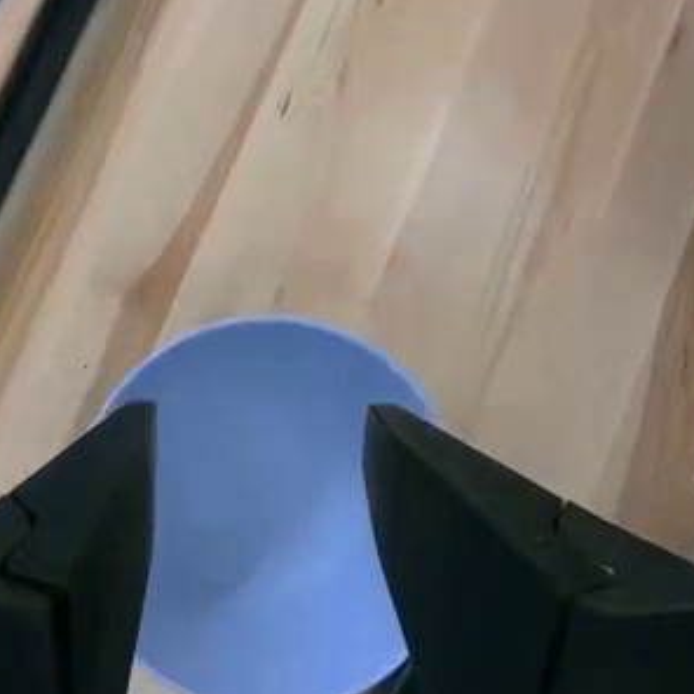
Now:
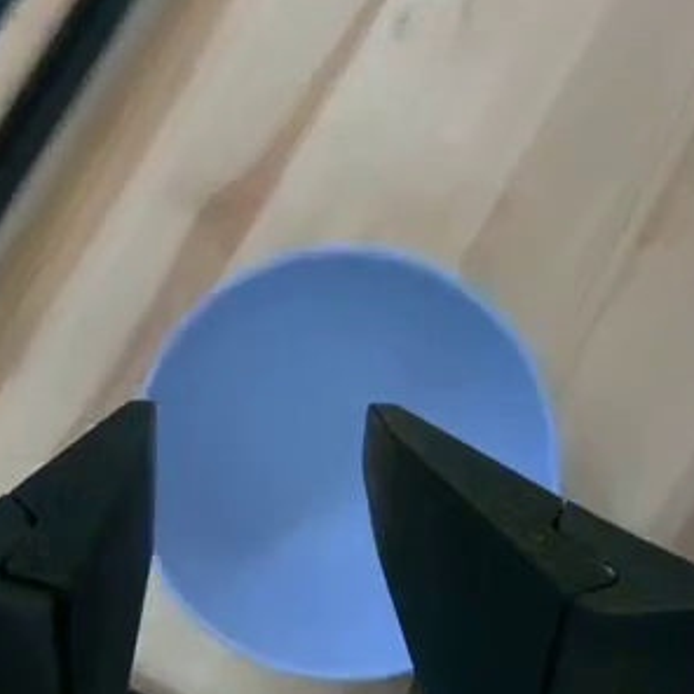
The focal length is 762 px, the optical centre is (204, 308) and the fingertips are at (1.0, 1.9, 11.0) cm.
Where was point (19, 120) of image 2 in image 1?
out of view
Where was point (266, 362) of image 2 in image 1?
[197, 428]
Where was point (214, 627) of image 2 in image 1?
[181, 686]
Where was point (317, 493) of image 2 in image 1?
[269, 542]
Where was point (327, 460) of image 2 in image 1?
[274, 509]
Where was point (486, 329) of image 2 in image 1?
[390, 379]
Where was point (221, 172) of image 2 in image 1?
[140, 254]
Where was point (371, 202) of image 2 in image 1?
[275, 275]
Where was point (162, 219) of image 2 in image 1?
[92, 304]
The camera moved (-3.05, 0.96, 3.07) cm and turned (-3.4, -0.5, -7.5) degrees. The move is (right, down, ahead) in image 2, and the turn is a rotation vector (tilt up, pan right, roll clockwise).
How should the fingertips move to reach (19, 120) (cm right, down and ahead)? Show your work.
Match in image 1: out of view, so can't triangulate
Depth ~ 33.2 cm
Right of the camera = (x - centre x) * depth / focal length = (19 - 204) * 33.2 / 762 = -8.1 cm
Down from the camera = (y - centre y) * depth / focal length = (120 - 308) * 33.2 / 762 = -8.2 cm
Offset = (right, down, depth) - fingertips = (-8.1, -8.2, 33.2) - (1.0, 1.9, 11.0) = (-9.1, -10.1, 22.2) cm
Between the fingers? no
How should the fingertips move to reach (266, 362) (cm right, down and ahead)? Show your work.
Match in image 1: (197, 428)
Lens distortion: small
Corrected for the turn = (197, 428) rotated by (3.4, 0.5, 7.5) degrees = (191, 381)
Disparity in x = 191 - 266 = -75 px
Pixels from centre = 191 - 204 = -13 px
Depth = (focal length * move right - pixels from centre * move ahead) / disparity = (762 * (-3.05) - (-13) * 3.07) / (-75) = (-2324.1 - (-39.91)) / (-75) = -2284.19 / (-75) = 30.5 cm
Right of the camera = (x - centre x) * depth / focal length = (266 - 204) * 30.5 / 762 = 2.5 cm
Down from the camera = (y - centre y) * depth / focal length = (362 - 308) * 30.5 / 762 = 2.2 cm
Offset = (right, down, depth) - fingertips = (2.5, 2.2, 30.5) - (1.0, 1.9, 11.0) = (1.5, 0.3, 19.5) cm
Between the fingers? no
